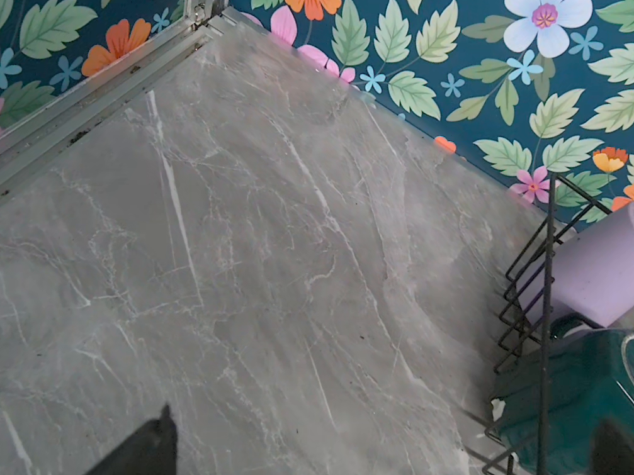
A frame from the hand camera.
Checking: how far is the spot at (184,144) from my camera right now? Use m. Approximately 0.395 m
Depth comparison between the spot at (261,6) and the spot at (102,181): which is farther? The spot at (261,6)
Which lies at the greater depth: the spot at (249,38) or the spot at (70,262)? The spot at (249,38)
